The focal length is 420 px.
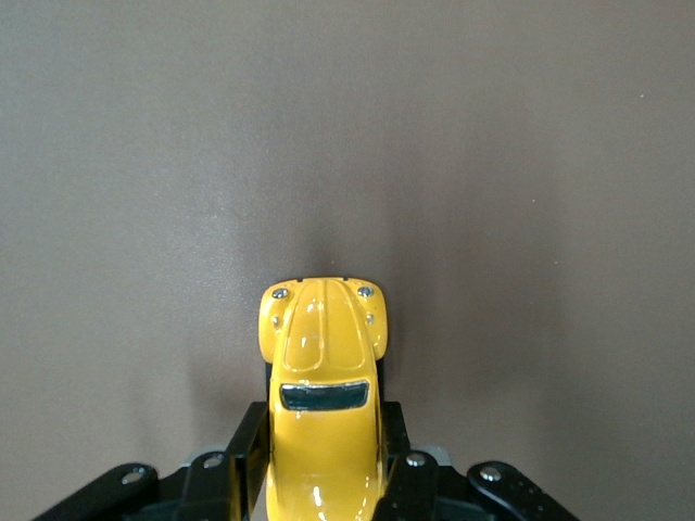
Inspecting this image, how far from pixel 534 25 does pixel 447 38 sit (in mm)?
37

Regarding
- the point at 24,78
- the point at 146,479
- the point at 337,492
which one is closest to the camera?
the point at 146,479

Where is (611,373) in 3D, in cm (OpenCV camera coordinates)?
(11.1, 4.6, 17.7)

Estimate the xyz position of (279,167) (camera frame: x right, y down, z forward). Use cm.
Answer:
(-2.8, -3.9, 16.8)

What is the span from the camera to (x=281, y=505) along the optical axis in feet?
0.430

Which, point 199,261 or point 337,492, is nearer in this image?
point 337,492

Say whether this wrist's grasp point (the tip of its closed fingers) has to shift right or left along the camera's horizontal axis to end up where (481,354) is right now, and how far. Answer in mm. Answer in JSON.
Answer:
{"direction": "right", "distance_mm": 64}

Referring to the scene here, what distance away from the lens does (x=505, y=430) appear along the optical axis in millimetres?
175

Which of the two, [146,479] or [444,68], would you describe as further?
[444,68]

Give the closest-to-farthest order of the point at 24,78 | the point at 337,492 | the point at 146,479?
the point at 146,479, the point at 337,492, the point at 24,78

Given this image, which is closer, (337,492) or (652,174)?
(337,492)

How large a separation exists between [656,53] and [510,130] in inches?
2.81

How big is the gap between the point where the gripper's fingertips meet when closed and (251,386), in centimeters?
3.3

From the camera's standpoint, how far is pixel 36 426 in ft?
0.536

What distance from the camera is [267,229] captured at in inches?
6.60

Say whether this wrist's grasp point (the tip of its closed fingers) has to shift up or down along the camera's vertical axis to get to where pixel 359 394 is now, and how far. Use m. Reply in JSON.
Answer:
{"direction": "up", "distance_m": 0.021}

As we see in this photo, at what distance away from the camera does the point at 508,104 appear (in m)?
0.173

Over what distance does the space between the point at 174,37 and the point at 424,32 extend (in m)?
0.100

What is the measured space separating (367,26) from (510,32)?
2.35 inches

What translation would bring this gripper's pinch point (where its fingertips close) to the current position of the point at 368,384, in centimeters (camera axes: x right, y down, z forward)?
(1.6, -2.3, -2.7)

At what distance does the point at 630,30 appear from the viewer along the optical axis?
176mm

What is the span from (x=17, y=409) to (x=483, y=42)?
0.777 feet

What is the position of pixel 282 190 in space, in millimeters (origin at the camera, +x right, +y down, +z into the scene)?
(-27, -30, 168)

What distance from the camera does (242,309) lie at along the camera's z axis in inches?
6.60

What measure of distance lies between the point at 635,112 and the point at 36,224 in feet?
0.814

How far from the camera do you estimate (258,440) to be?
5.47 inches

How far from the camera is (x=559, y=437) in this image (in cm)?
17.6
